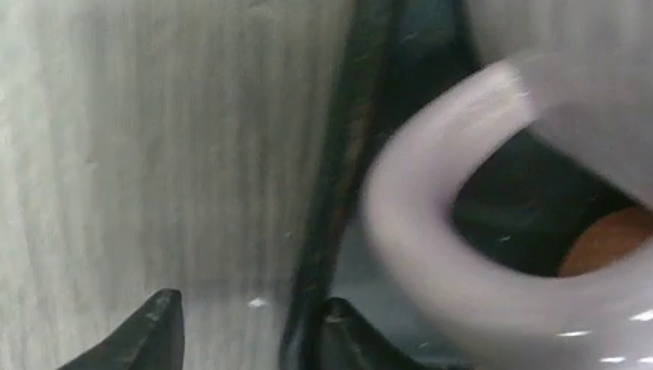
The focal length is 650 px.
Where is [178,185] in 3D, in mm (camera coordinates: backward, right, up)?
(-139, -33, 0)

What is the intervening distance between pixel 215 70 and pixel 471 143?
52 millimetres

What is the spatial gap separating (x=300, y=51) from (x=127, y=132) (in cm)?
3.9

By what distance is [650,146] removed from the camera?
0.292ft

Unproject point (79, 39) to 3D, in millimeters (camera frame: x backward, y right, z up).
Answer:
(-121, -47, 28)

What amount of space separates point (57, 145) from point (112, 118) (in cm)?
1.3

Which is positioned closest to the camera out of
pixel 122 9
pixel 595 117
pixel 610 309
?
pixel 610 309

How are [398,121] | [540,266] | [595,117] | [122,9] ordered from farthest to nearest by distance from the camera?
[540,266] > [398,121] > [122,9] > [595,117]

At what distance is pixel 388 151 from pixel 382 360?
0.036m

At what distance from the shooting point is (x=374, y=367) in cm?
9.7

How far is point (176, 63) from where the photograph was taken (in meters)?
0.128

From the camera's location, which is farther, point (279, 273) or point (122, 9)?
point (279, 273)

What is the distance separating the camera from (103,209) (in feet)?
0.451

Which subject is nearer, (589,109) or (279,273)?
(589,109)

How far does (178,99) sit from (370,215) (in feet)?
0.166

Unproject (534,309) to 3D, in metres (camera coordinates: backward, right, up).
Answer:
(-0.080, 0.025, -0.015)

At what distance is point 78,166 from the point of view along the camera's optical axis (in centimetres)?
13.2

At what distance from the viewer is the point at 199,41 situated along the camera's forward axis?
0.127m

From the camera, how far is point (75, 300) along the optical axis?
14.6 centimetres

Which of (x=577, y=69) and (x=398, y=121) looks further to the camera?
(x=398, y=121)

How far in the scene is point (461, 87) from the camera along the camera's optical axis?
118 millimetres

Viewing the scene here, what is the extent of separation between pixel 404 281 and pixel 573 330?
26 mm

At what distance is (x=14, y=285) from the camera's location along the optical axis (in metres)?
0.141
